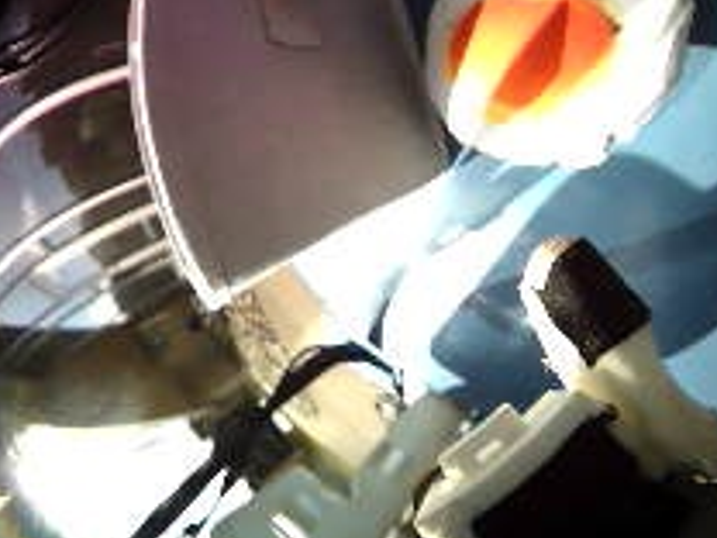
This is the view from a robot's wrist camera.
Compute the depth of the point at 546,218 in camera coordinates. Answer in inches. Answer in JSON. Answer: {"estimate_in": 5.4}
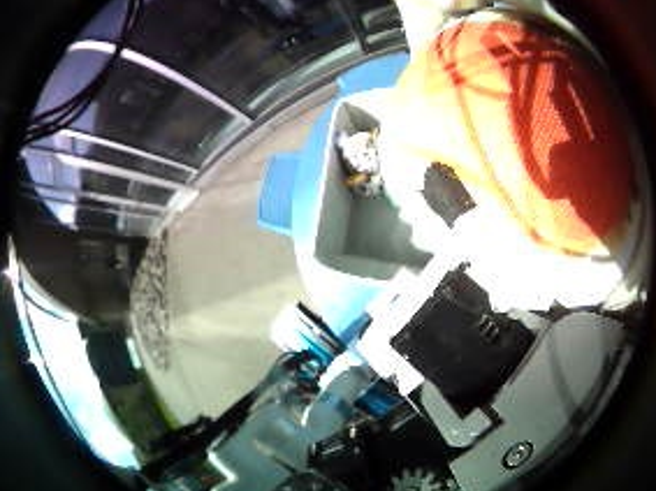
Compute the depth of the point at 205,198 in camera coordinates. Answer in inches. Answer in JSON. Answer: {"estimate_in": 86.7}
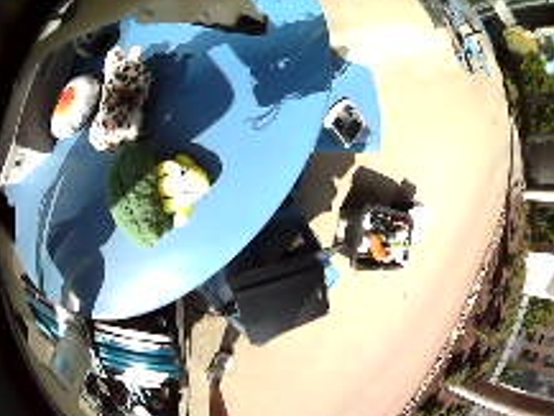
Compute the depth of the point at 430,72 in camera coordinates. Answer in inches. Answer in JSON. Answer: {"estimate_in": 62.7}
